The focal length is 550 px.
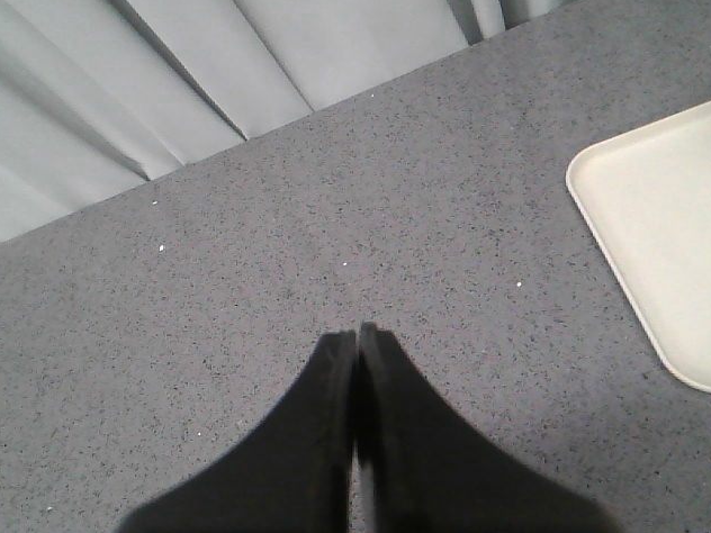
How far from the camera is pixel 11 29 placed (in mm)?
521

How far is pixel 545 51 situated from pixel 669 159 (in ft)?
0.607

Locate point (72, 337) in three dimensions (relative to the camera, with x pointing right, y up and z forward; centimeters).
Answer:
(-30.1, -7.6, 59.7)

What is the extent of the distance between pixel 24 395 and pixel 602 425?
21.49 inches

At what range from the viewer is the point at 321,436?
0.248ft

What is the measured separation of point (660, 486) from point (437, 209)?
0.269m

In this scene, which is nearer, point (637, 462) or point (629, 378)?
point (637, 462)

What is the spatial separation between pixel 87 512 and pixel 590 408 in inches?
16.25

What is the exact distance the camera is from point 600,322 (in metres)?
0.399

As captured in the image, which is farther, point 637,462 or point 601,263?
point 601,263

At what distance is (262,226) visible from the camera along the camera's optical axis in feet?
1.888

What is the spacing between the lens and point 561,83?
1.715 feet

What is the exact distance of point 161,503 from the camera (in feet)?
0.203

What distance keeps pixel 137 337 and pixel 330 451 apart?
1.760 feet

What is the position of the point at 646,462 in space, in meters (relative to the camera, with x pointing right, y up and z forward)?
(0.178, -0.120, 0.346)

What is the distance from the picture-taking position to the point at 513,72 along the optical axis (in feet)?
1.817

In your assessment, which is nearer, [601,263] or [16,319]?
[601,263]

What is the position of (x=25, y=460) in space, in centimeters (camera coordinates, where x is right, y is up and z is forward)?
(-31.2, -18.3, 53.4)

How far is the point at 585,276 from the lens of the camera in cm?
42.0

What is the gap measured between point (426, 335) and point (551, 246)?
0.402 feet

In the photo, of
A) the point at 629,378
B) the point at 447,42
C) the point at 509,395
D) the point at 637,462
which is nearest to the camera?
the point at 637,462

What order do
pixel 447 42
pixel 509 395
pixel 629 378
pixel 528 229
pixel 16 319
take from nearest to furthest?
pixel 629 378
pixel 509 395
pixel 528 229
pixel 447 42
pixel 16 319

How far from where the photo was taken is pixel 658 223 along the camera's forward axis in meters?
0.417
